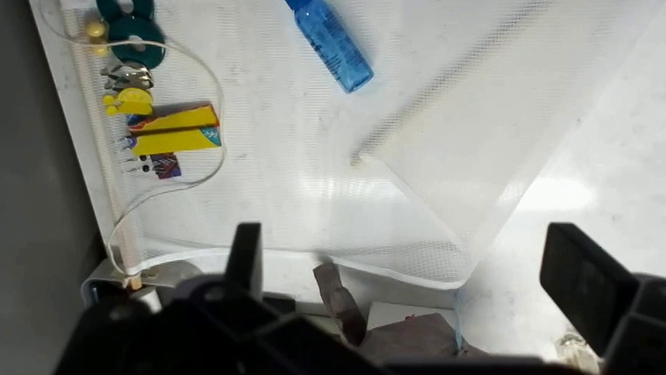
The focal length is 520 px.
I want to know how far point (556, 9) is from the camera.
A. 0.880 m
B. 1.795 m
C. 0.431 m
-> C
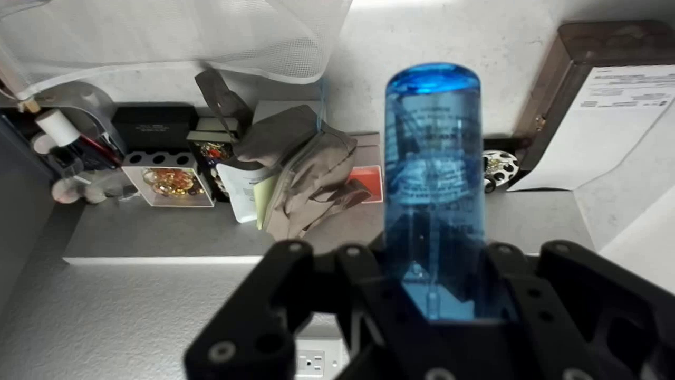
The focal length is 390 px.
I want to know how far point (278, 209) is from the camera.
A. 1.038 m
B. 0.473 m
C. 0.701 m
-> B
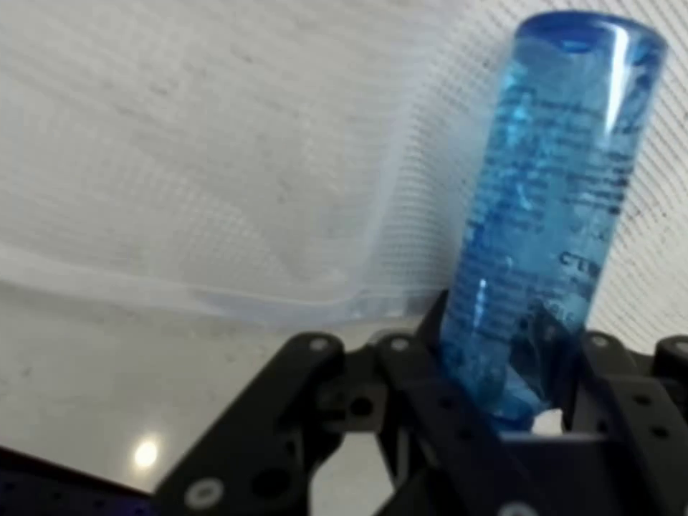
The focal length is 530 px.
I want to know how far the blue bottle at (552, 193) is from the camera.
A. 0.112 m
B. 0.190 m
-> A
